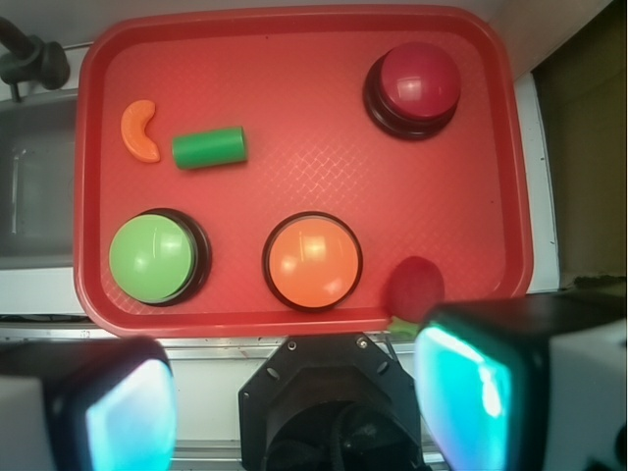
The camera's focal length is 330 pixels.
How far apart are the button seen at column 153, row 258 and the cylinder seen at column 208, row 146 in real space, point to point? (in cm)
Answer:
roughly 10.4cm
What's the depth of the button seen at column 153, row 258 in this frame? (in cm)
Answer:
Its depth is about 25.9cm.
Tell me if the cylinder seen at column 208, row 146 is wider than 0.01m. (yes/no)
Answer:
yes
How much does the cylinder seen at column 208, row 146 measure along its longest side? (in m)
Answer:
It's 0.063m long.
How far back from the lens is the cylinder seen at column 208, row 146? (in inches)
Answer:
The depth is 10.8in.
